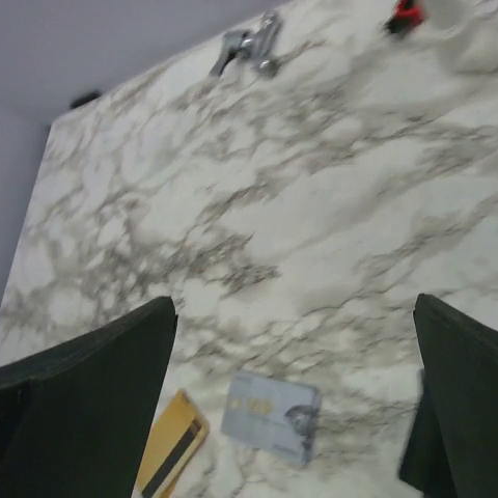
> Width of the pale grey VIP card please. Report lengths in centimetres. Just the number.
5.4
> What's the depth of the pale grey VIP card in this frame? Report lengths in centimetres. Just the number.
33.0
